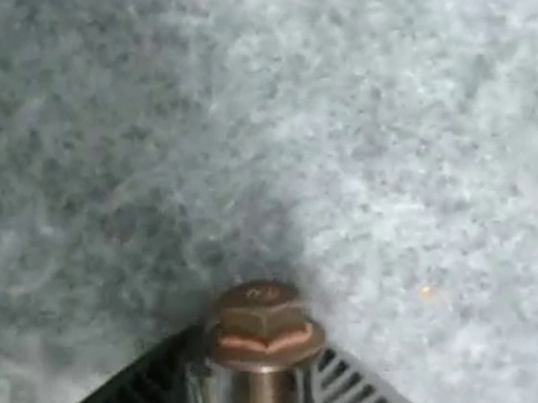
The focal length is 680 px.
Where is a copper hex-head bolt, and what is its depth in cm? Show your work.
Position in the image: (265, 333)
Endpoints: (212, 327), (320, 327)
Size in pixels = 320 - 212 = 108 px
Physical size ≈ 1.8 cm
Depth = focal length × physical size / size in pixels = 680 × 1.8 / 108 = 11.3 cm
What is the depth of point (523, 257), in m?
0.13
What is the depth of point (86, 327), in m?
0.12
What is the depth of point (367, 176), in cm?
12.5
